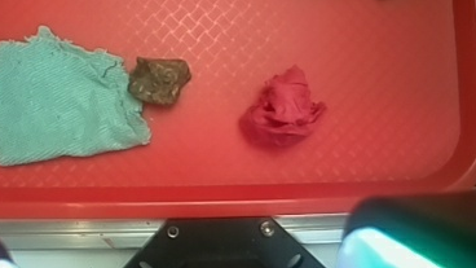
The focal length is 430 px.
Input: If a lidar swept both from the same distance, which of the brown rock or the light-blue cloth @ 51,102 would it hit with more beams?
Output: The light-blue cloth.
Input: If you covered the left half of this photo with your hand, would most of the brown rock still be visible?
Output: No.
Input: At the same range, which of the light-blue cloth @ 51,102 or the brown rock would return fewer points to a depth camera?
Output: The brown rock.
